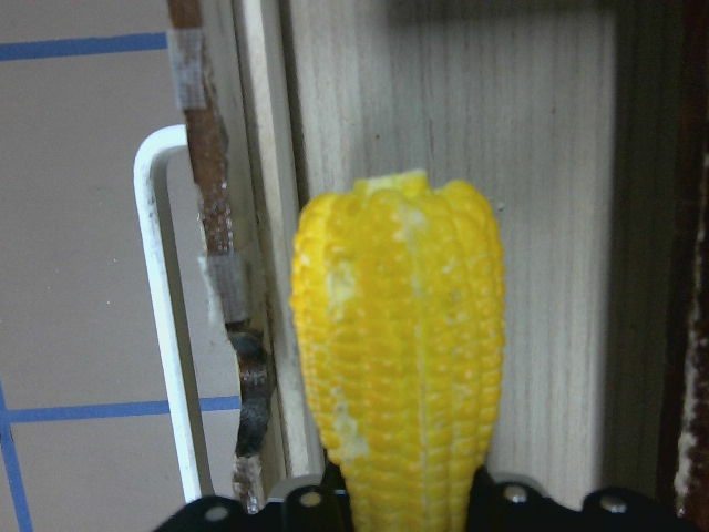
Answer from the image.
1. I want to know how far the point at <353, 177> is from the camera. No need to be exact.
205 mm
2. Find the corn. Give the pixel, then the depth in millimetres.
<399, 354>, 111 mm
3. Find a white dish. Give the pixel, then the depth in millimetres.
not in this picture
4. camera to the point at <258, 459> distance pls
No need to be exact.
171 mm
